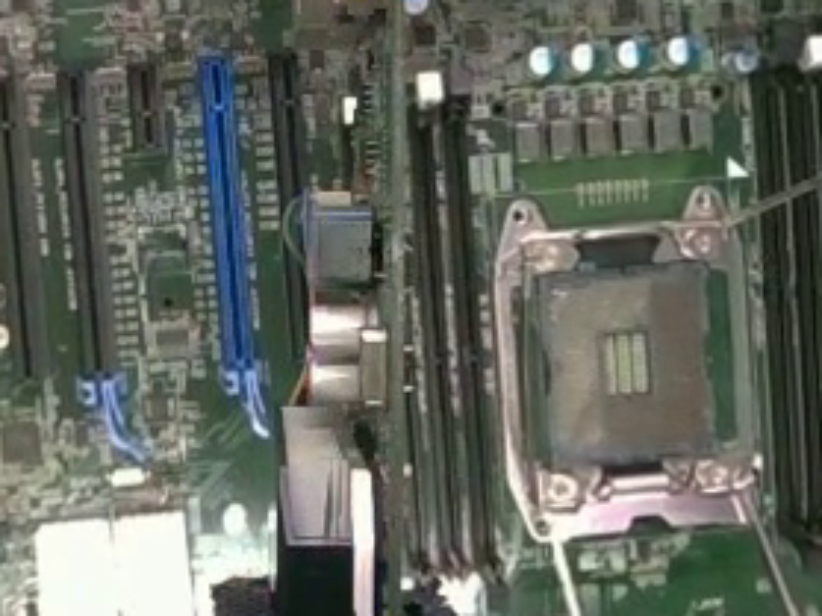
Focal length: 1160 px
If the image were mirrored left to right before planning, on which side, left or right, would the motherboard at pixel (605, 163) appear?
Left
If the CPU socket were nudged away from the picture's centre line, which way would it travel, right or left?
Right
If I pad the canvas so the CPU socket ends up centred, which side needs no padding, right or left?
Left
